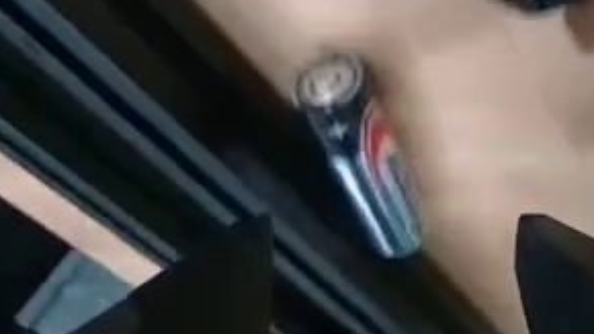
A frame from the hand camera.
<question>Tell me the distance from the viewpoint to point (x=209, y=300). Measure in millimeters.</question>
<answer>approximately 76 mm</answer>
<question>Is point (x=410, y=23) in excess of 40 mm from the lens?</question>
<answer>yes</answer>
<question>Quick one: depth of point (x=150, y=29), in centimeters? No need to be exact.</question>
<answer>approximately 11 cm</answer>
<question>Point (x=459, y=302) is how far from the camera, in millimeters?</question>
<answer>approximately 183 mm</answer>
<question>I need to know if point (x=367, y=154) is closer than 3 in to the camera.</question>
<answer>no</answer>
